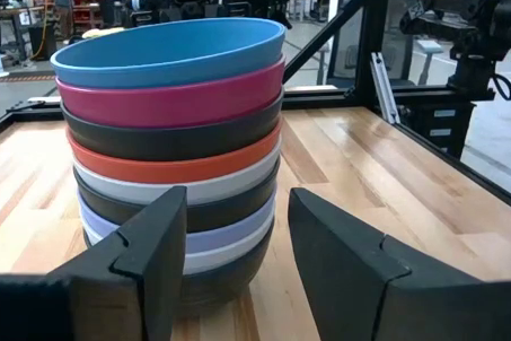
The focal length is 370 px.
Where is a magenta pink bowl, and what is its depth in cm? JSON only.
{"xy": [220, 99], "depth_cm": 18.5}
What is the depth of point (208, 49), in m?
0.300
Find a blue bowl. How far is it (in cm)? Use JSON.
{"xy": [169, 64], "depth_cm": 17.4}
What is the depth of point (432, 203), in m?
0.428
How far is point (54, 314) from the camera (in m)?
0.036
